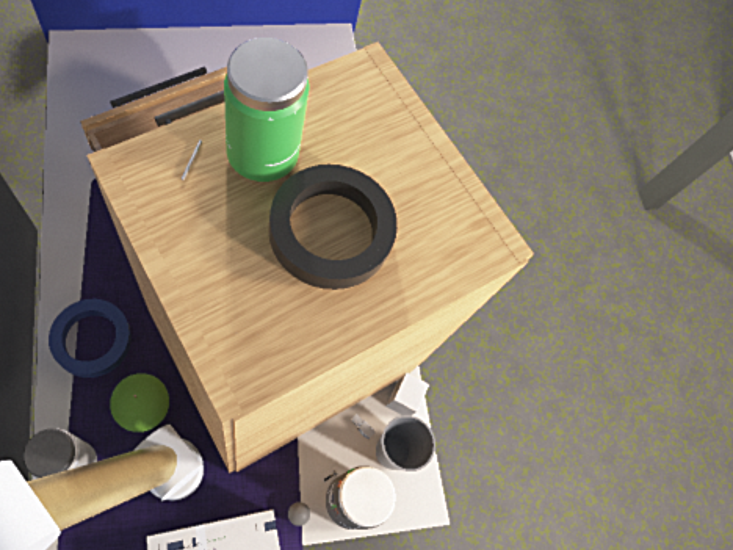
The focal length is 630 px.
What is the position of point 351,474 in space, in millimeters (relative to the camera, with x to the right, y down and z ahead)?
(-19, 243, 784)

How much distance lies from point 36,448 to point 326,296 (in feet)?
1.421

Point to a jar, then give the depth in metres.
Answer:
[265, 107], 0.470 metres

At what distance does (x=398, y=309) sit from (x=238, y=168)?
0.188 metres

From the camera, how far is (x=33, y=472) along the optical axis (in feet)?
2.315

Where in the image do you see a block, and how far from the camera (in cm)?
(408, 395), 90.9 cm

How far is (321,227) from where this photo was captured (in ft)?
1.854

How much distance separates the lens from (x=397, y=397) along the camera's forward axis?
35.65 inches

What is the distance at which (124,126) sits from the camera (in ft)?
2.915

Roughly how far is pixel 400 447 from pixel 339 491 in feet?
0.538

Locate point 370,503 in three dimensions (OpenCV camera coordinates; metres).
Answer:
(0.003, 0.275, 0.775)

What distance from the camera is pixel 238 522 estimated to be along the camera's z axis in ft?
2.591

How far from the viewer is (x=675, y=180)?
205.6 centimetres

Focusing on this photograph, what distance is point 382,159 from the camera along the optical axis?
23.79 inches

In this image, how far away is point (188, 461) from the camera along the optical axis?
74.7cm
